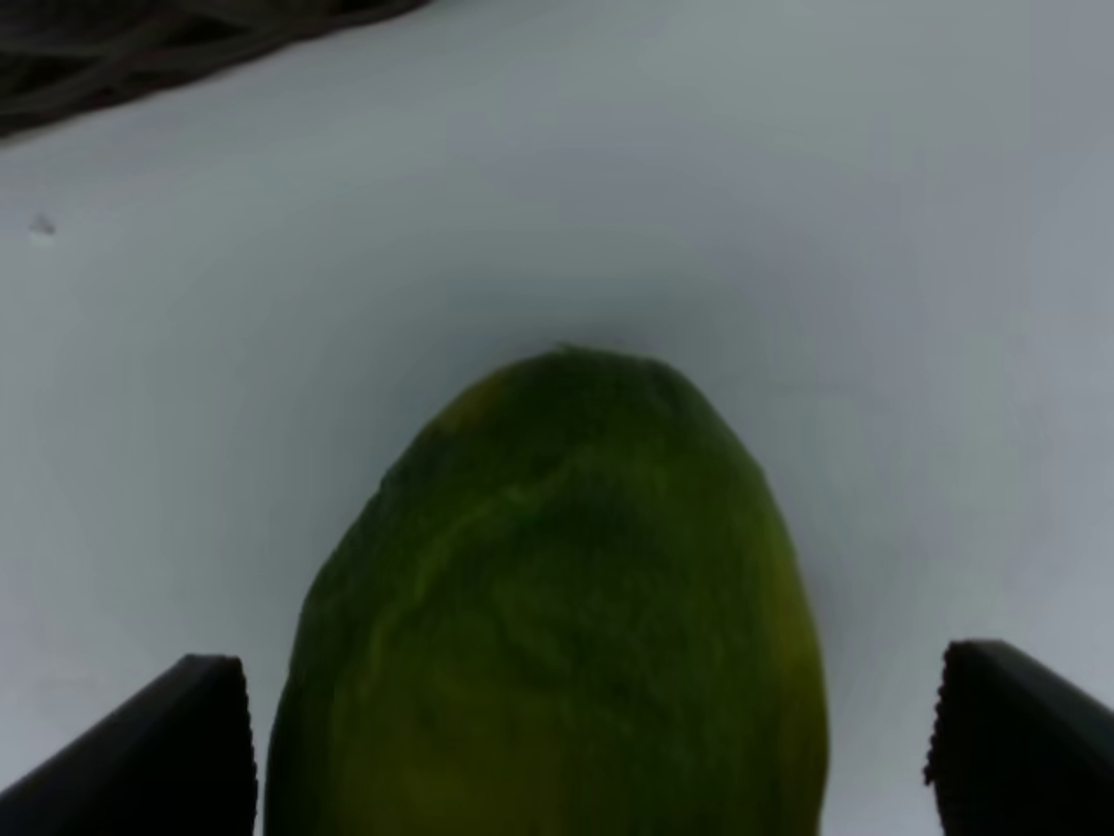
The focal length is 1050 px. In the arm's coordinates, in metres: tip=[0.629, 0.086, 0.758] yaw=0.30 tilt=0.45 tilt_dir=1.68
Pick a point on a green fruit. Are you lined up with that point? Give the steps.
Green fruit: at (557, 610)
Going straight down, the gripper lands at: (595, 681)
Gap right in the picture ≈ -0.007 m
Gap up in the picture ≈ 0.013 m
Picture right, in the arm's axes = (cos(yaw), sin(yaw)) = (cos(0.30), sin(0.30)) = (0.955, 0.296)
Picture up, in the arm's axes = (-sin(yaw), cos(yaw)) = (-0.296, 0.955)
Move = gap right * picture right + gap up * picture up = -0.007 * (0.955, 0.296) + 0.013 * (-0.296, 0.955) = (-0.011, 0.010) m
Goal = tip + move = (0.629, 0.086) + (-0.011, 0.010) = (0.618, 0.096) m
Length of the move = sqrt((-0.011)^2 + 0.010^2) = 0.015 m
Lined up (within 0.02 m)? 0.015 < 0.02, so yes
